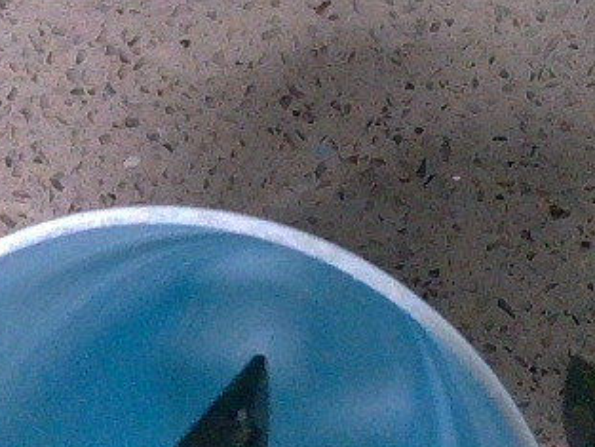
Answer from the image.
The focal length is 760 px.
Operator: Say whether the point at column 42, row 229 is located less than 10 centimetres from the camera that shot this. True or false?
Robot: True.
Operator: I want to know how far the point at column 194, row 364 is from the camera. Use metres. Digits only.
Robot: 0.149
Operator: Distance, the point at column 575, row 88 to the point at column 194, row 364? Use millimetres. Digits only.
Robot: 91
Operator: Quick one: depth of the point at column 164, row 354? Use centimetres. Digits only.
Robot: 14.5
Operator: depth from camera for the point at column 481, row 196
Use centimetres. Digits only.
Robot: 14.5
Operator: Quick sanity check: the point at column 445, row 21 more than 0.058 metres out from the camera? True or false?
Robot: True.
